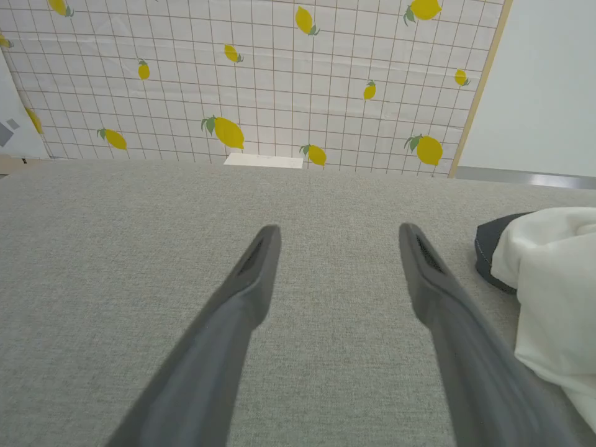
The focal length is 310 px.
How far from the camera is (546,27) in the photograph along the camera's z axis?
2.569ft

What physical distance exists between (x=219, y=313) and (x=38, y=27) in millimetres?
1057

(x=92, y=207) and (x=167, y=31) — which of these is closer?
(x=92, y=207)

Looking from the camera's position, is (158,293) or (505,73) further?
(505,73)

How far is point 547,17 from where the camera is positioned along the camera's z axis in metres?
0.77

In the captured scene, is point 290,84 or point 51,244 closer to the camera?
point 51,244

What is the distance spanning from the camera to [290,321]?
0.688ft

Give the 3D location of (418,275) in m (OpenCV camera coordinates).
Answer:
(0.036, 0.015, 0.089)

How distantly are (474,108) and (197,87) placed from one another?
75.2 centimetres

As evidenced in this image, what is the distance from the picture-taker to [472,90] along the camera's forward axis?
75.2 centimetres

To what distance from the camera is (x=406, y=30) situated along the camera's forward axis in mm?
692

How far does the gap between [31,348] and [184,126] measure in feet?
2.62

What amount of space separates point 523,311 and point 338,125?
29.15 inches

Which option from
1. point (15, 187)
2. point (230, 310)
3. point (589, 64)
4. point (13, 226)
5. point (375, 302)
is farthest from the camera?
point (589, 64)

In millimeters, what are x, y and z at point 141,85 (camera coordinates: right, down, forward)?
(-419, -370, 829)

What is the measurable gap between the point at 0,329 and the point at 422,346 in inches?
10.80

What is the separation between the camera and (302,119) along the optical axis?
2.786ft

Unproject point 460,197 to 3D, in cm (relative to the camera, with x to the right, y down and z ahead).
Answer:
(19.8, -3.3, 35.6)

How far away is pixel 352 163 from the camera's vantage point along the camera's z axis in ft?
2.97

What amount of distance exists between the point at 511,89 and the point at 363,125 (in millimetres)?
528

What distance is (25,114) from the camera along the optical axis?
902 mm

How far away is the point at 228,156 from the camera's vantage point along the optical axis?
3.070ft

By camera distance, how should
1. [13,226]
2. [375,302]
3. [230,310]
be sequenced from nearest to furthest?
[230,310], [375,302], [13,226]
